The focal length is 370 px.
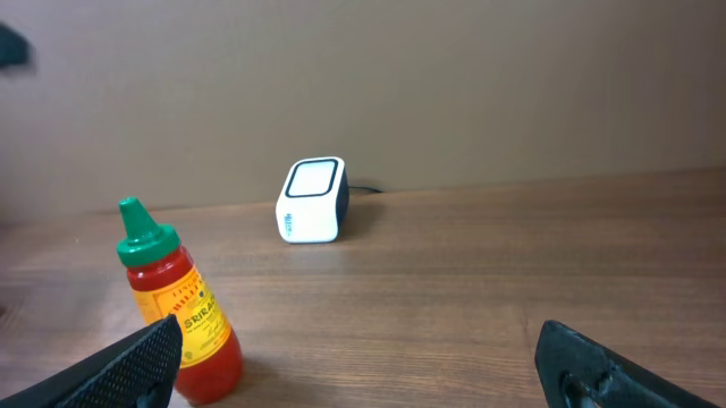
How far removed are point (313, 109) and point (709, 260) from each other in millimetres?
527

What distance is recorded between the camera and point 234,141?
650 mm

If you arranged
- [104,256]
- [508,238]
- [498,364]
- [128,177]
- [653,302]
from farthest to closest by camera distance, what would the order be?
[128,177], [104,256], [508,238], [653,302], [498,364]

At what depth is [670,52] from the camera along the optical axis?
0.476 metres

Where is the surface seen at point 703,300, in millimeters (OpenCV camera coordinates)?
(301, 85, 319)

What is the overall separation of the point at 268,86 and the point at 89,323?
0.410 m

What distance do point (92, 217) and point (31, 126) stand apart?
20.6 centimetres

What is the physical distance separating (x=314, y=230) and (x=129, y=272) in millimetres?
272

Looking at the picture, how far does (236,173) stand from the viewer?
68.0 cm

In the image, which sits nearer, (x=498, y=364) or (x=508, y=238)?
(x=498, y=364)

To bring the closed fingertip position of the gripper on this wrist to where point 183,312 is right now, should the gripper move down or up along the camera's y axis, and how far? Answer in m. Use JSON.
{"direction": "down", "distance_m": 0.046}

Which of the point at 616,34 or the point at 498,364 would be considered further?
the point at 616,34

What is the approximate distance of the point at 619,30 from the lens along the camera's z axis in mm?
475

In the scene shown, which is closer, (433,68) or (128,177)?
(433,68)

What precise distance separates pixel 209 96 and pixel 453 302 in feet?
1.679

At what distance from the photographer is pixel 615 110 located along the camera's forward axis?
51.8 cm

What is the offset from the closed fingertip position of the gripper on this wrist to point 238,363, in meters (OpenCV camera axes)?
(-0.104, 0.104, 0.221)

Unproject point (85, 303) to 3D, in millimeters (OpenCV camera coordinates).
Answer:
(-365, 134, 486)

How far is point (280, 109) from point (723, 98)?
0.628 meters

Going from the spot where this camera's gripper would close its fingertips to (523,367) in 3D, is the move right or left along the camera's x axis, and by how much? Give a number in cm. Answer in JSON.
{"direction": "right", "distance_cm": 13.0}

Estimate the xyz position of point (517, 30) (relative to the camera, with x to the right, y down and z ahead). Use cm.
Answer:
(21.5, -23.5, 49.5)

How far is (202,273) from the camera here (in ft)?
1.648

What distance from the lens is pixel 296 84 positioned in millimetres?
584

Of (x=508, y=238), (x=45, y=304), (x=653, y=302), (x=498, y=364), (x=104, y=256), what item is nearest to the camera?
(x=498, y=364)

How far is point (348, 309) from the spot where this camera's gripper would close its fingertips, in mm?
301

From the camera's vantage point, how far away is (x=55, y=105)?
68.4cm

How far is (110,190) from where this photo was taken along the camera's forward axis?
0.754 m
